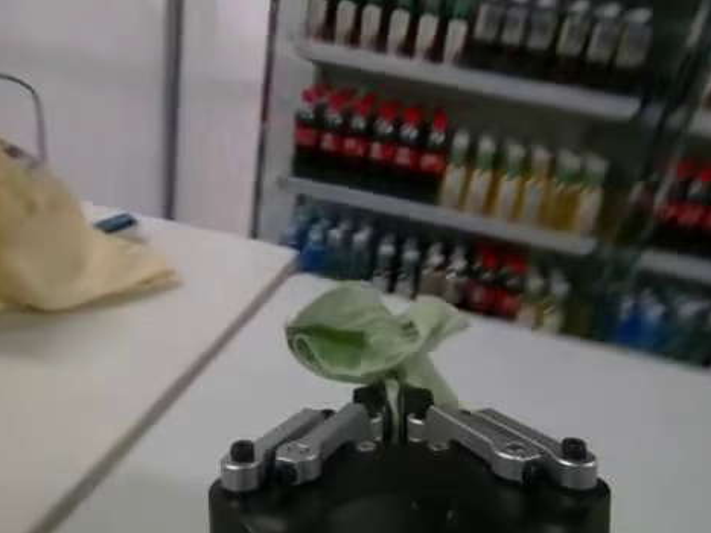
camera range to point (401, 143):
1.38 m
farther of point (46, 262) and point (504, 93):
point (504, 93)
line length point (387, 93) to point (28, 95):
1.69 m
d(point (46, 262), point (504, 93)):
1.14 m
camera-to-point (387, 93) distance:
1.62 m
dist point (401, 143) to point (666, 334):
0.91 m
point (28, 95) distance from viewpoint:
2.24 m
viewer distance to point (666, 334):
1.38 m
